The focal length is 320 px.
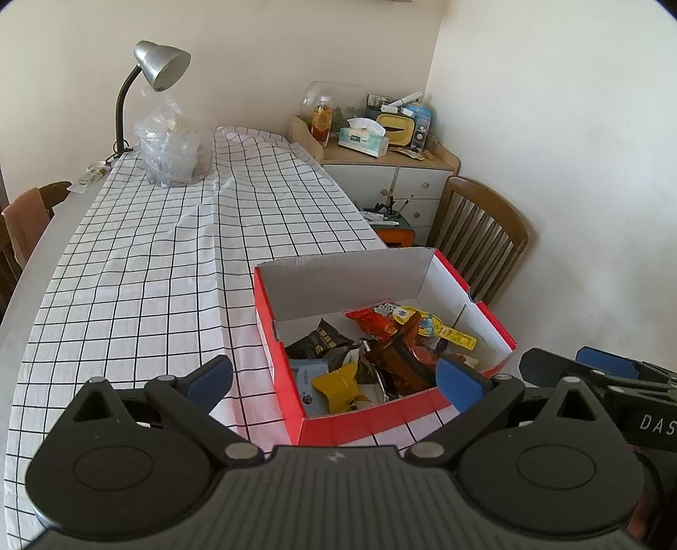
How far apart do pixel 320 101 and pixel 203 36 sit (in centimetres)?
49.3

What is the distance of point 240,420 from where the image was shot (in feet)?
1.086

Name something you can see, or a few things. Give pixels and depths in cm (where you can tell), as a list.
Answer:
- clear bag (173, 148)
- desk (140, 270): 48.3 cm
- red box (372, 416): 28.0 cm
- lamp (158, 68): 57.5 cm
- snacks (372, 360): 39.2 cm

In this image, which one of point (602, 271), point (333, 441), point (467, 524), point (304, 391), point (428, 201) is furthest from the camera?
point (428, 201)

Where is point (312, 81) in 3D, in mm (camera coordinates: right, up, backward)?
(-86, 767, -1029)

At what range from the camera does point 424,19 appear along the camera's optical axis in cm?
95.5

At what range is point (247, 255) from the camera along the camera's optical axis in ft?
1.846

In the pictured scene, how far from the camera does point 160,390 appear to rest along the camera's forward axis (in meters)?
0.081

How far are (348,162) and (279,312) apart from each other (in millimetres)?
683

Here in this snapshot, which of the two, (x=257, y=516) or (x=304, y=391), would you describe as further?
(x=304, y=391)

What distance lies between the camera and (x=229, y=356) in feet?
1.298

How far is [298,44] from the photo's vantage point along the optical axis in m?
0.907

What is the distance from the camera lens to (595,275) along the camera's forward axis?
702 mm

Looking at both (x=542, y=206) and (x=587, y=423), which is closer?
(x=587, y=423)

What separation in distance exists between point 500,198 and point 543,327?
468 millimetres

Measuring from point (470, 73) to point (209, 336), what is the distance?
125.7 centimetres

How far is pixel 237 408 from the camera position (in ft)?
1.126

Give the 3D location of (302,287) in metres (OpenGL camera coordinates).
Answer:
(-0.044, -0.007, -0.430)
